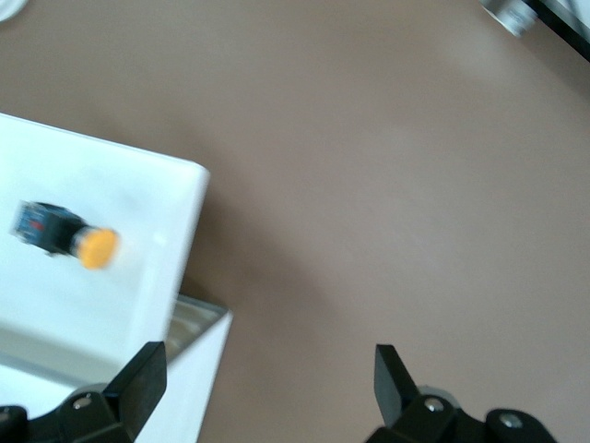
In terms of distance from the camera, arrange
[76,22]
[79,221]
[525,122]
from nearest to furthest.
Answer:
[79,221] → [525,122] → [76,22]

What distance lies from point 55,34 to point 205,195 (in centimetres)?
35.9

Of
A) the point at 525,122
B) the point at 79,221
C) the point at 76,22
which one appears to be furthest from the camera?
the point at 76,22

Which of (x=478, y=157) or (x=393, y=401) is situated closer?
(x=393, y=401)

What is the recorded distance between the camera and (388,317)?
1.667 ft

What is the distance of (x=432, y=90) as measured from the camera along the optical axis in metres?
0.499

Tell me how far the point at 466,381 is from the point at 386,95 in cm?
41.9

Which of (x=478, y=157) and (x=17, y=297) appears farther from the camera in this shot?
(x=478, y=157)

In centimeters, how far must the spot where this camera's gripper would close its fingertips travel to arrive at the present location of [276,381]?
40.4

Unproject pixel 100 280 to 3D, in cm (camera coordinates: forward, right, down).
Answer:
(33.6, -18.7, 5.4)

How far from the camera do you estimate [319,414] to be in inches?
20.50

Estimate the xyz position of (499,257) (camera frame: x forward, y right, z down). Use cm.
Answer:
(49.1, 28.0, 4.7)

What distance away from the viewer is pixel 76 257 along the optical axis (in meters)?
0.312

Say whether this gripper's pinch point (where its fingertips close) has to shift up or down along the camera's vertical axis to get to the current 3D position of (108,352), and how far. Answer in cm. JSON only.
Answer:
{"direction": "down", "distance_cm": 6.2}

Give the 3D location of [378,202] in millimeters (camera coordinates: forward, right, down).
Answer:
(509, 116, -29)

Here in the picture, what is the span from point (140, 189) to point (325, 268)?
0.282 meters

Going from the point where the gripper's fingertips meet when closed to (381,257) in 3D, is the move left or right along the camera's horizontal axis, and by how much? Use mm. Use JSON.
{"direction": "right", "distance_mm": 130}

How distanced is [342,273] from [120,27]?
1.681ft

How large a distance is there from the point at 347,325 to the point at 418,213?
189mm

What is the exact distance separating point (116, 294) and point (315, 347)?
29.5 centimetres

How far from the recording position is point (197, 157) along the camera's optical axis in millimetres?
540

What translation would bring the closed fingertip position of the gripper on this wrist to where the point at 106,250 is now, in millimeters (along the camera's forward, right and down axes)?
(159, -163, -35)

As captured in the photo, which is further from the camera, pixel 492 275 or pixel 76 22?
pixel 76 22

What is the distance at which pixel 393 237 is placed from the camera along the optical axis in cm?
50.7

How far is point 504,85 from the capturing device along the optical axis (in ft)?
1.601

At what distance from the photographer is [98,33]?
55.7 cm

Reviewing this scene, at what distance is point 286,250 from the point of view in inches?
20.64
